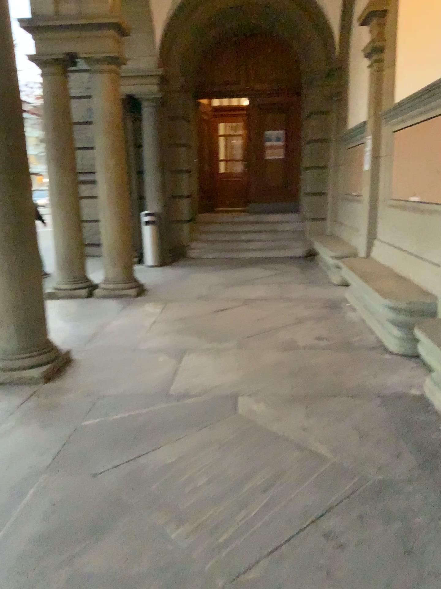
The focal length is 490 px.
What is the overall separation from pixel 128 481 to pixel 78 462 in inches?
13.9

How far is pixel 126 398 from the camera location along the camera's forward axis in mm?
3434

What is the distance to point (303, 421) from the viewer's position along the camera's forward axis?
3037mm

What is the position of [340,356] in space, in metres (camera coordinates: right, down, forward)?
(1.02, 0.58, 4.13)

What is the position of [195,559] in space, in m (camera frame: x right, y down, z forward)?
(-0.10, 1.07, 1.94)

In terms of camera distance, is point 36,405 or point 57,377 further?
point 57,377

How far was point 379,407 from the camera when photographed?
3.19m

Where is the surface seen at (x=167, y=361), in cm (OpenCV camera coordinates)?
(-44, 61, 410)

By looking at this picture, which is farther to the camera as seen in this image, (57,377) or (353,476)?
(57,377)

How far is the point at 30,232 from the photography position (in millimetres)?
3801

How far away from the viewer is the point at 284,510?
221 cm

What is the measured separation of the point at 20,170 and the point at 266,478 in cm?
281

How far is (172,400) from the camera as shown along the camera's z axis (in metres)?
3.37

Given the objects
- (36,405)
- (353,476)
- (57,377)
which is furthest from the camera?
(57,377)

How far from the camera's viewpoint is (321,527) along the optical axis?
6.89ft

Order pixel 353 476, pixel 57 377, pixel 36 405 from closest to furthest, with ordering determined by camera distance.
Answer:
pixel 353 476 < pixel 36 405 < pixel 57 377

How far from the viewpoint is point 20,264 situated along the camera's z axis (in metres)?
3.77

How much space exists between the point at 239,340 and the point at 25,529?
2.71 meters

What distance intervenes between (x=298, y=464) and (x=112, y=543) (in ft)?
3.36

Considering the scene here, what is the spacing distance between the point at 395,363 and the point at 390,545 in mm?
2134

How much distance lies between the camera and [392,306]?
13.7 feet

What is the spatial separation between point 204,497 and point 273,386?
1354 mm
